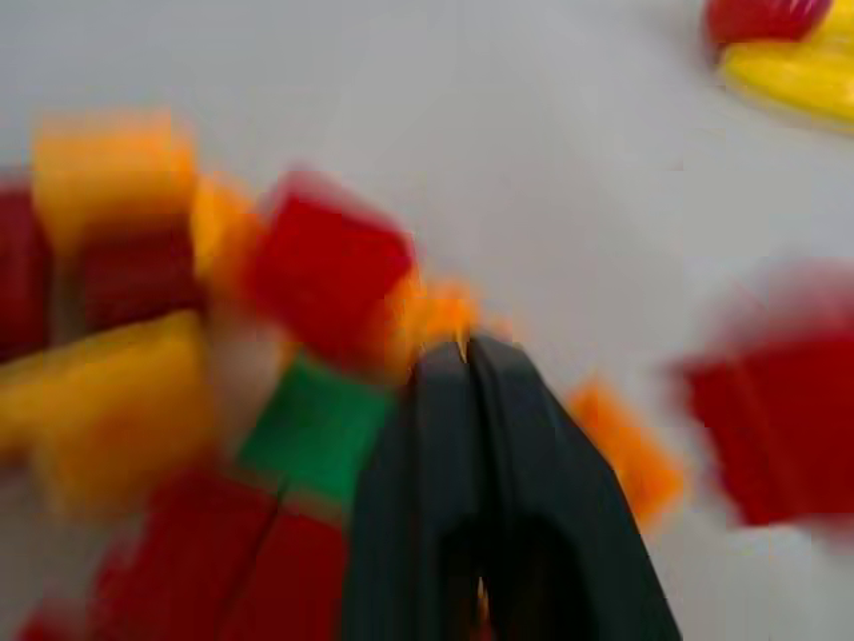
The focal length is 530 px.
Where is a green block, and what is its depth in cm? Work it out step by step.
Position in the image: (303, 444)
Opposite edges: (290, 490), (338, 374)
Size in pixels = sqrt((338 - 290)**2 + (490 - 374)**2) = 126 px
Real size ~ 3.0 cm
Depth = focal length * real size / size in pixels = 530 * 3.0 / 126 = 12.6 cm
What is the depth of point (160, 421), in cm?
11.7
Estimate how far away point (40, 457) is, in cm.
11.0
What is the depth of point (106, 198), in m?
0.14
